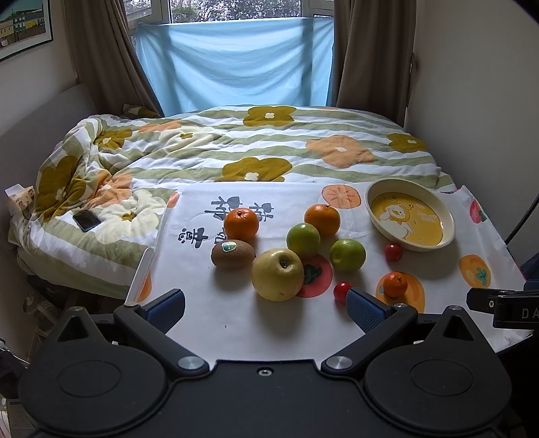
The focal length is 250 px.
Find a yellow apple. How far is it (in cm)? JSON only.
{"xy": [277, 275], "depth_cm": 31.1}
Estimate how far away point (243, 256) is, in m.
0.366
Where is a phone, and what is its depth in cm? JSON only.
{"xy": [87, 220], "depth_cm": 74.9}
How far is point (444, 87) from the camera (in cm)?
88.9
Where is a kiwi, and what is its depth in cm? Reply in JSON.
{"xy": [232, 254], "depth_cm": 36.2}
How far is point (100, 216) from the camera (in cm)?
76.9
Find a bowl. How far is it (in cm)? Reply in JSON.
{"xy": [377, 195], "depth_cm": 48.6}
